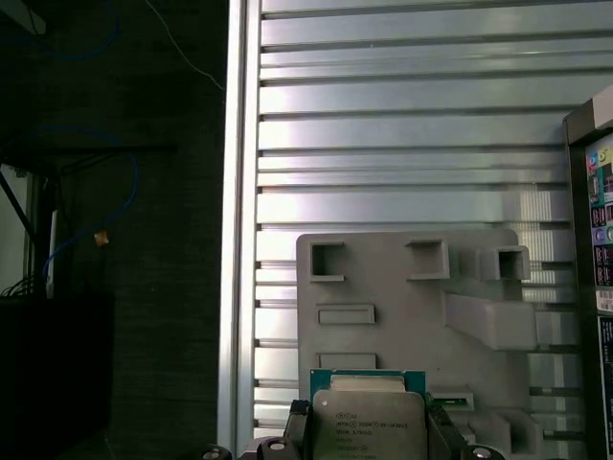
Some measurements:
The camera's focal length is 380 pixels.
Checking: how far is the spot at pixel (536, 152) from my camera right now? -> 15.0 in.
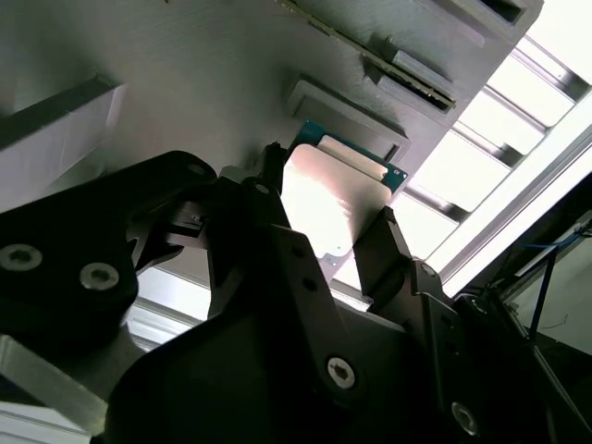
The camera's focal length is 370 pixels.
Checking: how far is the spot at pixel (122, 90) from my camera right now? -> 6.4 in.
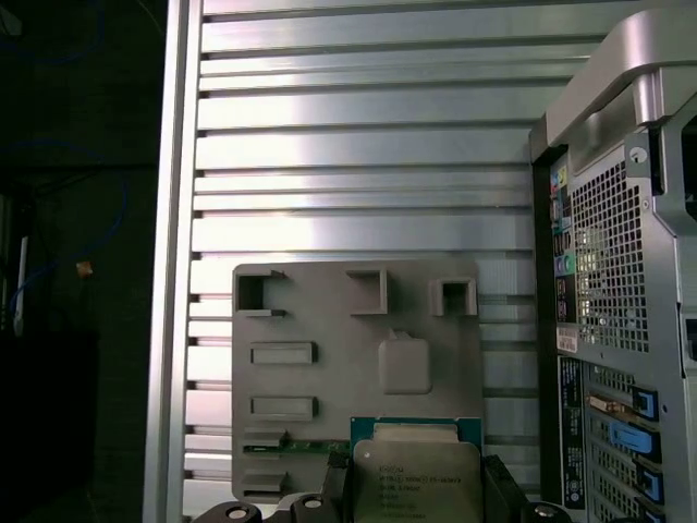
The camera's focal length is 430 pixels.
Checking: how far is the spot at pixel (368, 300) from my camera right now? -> 14.8 in.
